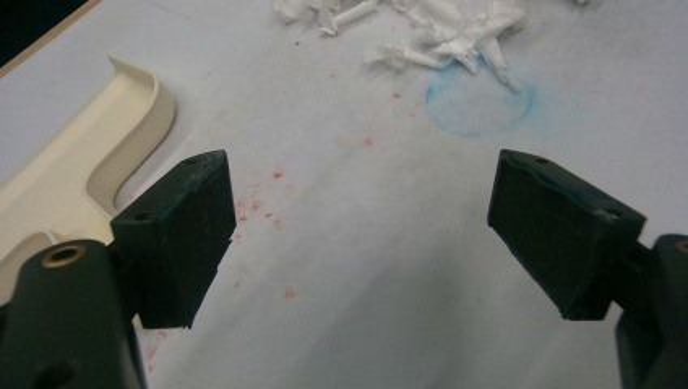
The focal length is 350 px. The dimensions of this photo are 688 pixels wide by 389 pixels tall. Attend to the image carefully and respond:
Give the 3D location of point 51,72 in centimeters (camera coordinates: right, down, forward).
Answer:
(-25.7, -10.8, 30.6)

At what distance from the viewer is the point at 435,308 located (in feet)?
0.392

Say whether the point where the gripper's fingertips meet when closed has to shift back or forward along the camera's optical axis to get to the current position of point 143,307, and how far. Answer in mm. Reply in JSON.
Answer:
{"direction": "back", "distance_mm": 35}

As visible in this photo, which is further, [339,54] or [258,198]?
[339,54]

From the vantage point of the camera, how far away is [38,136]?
256mm

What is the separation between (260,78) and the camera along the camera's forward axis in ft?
0.693

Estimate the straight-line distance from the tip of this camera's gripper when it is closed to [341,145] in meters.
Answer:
0.063

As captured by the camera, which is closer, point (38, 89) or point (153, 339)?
point (153, 339)

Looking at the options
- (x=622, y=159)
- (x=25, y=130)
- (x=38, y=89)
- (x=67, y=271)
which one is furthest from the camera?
(x=38, y=89)

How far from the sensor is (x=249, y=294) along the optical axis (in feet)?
0.468

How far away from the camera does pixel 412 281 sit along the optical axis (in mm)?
126

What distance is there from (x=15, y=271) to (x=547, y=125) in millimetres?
253

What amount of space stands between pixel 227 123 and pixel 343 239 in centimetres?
10.4

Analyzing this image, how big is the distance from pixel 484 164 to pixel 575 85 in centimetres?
5.3

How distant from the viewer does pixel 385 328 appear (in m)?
0.121

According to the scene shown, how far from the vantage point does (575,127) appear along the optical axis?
0.137m

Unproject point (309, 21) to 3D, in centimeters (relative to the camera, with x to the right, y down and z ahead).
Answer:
(-2.3, -11.2, 22.6)

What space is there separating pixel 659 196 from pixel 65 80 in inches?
15.34

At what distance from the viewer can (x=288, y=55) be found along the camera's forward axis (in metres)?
0.214

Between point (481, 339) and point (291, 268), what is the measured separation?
7.4cm

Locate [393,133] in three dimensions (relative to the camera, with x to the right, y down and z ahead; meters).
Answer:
(0.022, -0.028, 0.161)

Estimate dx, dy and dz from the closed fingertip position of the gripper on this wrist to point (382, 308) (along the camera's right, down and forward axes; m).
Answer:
(0.009, 0.045, 0.017)

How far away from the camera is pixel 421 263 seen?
0.129m

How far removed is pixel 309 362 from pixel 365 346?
0.069 feet

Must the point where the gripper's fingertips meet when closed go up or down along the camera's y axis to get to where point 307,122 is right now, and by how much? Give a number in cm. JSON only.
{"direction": "up", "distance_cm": 3.3}

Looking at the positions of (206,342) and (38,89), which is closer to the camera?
(206,342)

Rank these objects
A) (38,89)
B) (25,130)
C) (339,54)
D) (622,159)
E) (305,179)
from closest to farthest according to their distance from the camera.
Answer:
(622,159) < (305,179) < (339,54) < (25,130) < (38,89)
